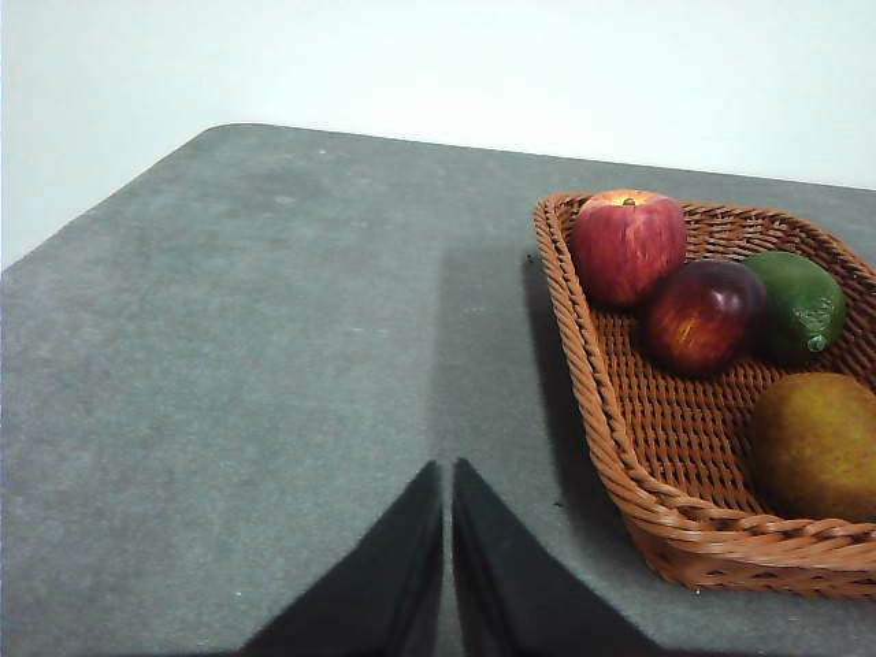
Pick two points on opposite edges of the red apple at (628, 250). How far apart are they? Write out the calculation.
Real size ≈ 7.4 cm
Opposite edges: (628, 189), (628, 307)
Apparent size = 307 - 189 = 118 px
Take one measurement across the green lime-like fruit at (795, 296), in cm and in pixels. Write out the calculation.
Real size ≈ 6.8 cm
Opposite edges: (789, 252), (806, 363)
Apparent size = √((806 - 789)² + (363 - 252)²) = 112 px
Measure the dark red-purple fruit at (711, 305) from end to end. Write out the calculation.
Real size ≈ 6.5 cm
Opposite edges: (670, 368), (739, 264)
Apparent size = √((739 - 670)² + (368 - 264)²) = 125 px
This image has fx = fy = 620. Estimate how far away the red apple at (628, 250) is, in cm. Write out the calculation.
Distance from the camera = focal length × real size / apparent size = 620 × 7.4 / 118 = 38.9 cm
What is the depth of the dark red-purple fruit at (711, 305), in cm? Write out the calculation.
Distance from the camera = focal length × real size / apparent size = 620 × 6.5 / 125 = 32.2 cm
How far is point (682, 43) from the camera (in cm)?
64.7
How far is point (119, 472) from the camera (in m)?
0.266
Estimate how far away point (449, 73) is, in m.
0.671
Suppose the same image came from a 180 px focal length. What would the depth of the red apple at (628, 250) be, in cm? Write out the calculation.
Distance from the camera = focal length × real size / apparent size = 180 × 7.4 / 118 = 11.3 cm
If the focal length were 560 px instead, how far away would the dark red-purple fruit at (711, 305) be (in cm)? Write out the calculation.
Distance from the camera = focal length × real size / apparent size = 560 × 6.5 / 125 = 29.1 cm
